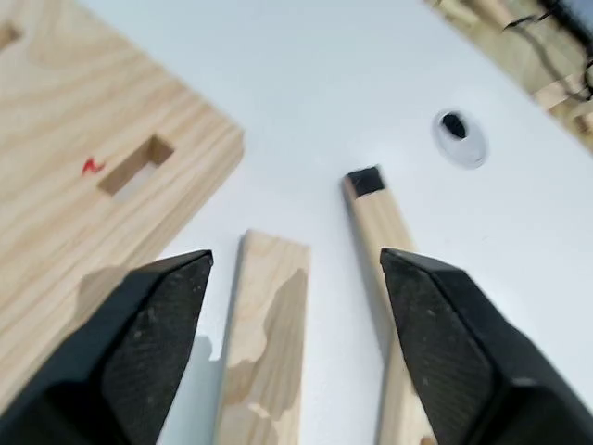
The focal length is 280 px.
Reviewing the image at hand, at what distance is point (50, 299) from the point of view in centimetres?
10.8

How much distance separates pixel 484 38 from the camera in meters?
0.340

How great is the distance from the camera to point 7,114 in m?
0.121

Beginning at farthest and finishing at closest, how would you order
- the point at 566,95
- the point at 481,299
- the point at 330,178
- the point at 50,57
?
the point at 566,95 > the point at 330,178 > the point at 50,57 > the point at 481,299

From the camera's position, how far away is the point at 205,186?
150 millimetres

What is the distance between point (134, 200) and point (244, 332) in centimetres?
7.8

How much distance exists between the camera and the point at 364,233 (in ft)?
0.568

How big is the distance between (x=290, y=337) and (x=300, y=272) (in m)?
0.034

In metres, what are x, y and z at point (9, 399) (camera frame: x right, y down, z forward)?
(-0.101, 0.057, 0.096)

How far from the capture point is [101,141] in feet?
0.428

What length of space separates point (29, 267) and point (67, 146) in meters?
0.055

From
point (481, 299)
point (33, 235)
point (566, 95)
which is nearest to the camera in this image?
point (481, 299)

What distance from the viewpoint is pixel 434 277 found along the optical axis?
0.070m

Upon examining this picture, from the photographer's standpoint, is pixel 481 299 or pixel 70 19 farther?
pixel 70 19

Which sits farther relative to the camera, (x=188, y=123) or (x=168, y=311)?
(x=188, y=123)

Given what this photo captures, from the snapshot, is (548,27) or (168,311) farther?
(548,27)

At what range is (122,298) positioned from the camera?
6.4 centimetres

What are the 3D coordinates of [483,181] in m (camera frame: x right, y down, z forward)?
(0.163, -0.050, 0.246)

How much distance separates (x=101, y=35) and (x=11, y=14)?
4.4 cm

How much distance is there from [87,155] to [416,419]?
0.203m

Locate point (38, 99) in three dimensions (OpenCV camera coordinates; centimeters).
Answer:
(-11.8, -6.4, 12.7)

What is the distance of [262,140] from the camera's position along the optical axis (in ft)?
0.617

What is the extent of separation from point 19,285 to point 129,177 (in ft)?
0.199
